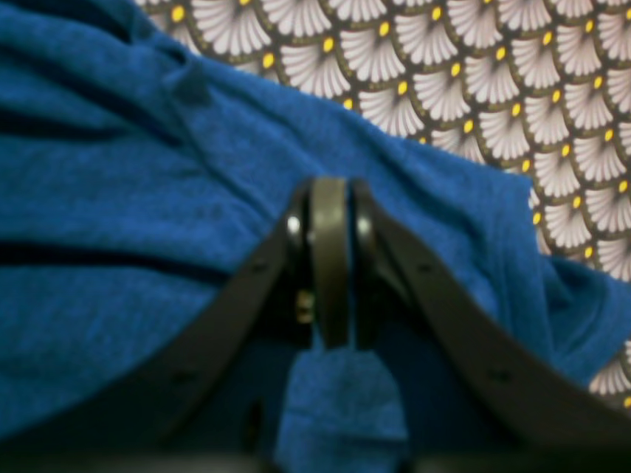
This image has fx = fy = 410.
Question: Report the depth value at the spot at <50, 103>. (Unit: metres) Number only.
Answer: 0.145

Question: For this image, determine the depth of the spot at <177, 18>. (Unit: metres) Number only.
Answer: 0.162

Question: Is the T-shirt at <56, 193> in excess of 0.3 metres from the lens? (Y/N)
Answer: N

Question: What's the depth of the spot at <244, 297> in this frame (metres)? Number only.
Answer: 0.077

Question: Between the spot at <176, 190> and the spot at <262, 342>, which is further from where the shot was taken?
Answer: spot at <176, 190>

Question: distance camera the spot at <240, 202>
(Unit: metres) Number only.
Answer: 0.159

